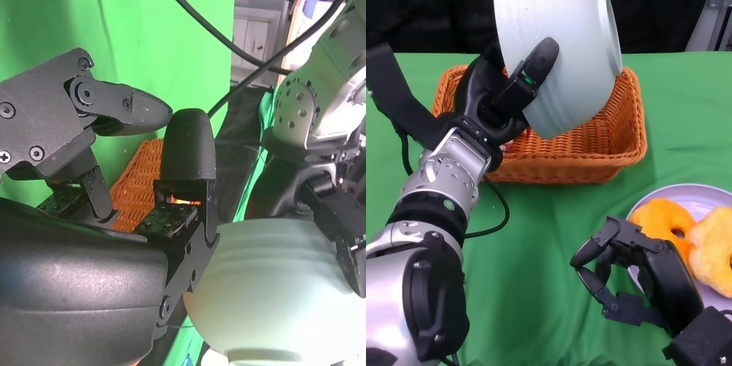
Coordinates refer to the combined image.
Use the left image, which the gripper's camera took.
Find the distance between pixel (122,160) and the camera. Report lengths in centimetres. Close to 37 centimetres.
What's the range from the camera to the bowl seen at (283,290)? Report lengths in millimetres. Estimated at 238 millimetres.
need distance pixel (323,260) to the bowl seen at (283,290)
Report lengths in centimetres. It's about 4 centimetres.
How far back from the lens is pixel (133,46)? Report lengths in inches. I'd estimate 13 inches.
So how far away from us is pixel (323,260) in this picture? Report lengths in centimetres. I'd say 25 centimetres.
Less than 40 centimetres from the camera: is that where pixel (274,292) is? yes
